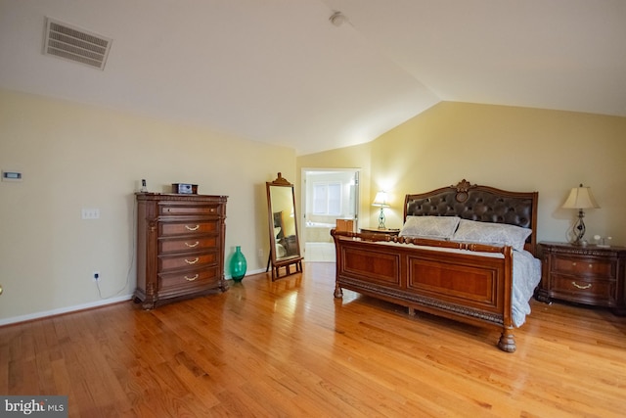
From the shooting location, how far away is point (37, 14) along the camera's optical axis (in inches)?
77.9

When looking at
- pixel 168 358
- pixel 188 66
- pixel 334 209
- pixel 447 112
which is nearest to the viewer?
pixel 168 358

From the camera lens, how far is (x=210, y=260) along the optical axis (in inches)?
142

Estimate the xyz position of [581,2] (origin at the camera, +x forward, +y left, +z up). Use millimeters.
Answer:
(1651, -1618, 1243)

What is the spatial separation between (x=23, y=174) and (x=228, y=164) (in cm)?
223

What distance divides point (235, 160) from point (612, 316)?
16.9ft

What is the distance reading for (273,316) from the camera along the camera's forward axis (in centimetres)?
294

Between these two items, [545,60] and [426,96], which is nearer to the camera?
[545,60]

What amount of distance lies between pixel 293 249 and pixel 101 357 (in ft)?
10.1

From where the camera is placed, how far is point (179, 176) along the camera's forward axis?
3.75 meters

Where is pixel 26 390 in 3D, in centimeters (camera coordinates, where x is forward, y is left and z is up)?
(177, 184, -117)

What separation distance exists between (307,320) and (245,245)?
208cm

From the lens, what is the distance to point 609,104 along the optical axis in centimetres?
298

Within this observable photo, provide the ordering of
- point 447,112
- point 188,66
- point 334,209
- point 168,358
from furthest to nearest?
point 334,209
point 447,112
point 188,66
point 168,358

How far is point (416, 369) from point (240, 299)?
7.30ft

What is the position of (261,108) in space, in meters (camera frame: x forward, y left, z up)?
(3.63, 0.68, 1.34)

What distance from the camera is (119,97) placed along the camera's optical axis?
2996 mm

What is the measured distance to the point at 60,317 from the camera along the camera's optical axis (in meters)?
2.87

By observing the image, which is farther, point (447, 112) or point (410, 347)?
point (447, 112)

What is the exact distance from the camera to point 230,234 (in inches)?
171

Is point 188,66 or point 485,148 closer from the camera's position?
point 188,66

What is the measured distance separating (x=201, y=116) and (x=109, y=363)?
2.85 m

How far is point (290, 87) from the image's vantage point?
10.8 feet
